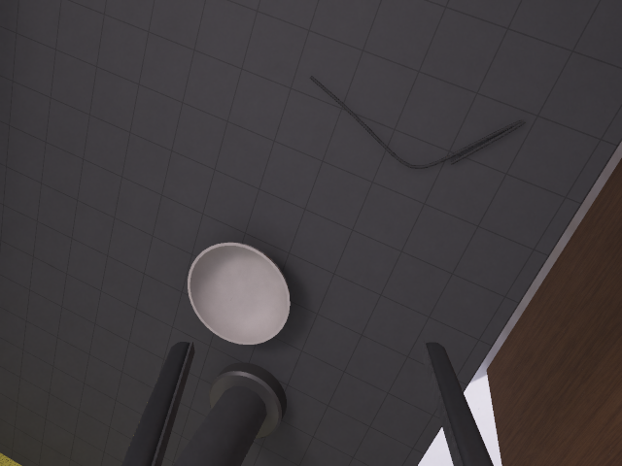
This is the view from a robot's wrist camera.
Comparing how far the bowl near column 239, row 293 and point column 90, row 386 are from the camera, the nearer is the bowl near column 239, row 293.
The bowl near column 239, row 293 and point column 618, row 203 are 1026 mm apart.
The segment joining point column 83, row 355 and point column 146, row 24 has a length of 414 mm.
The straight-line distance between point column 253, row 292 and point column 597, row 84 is 354 mm.
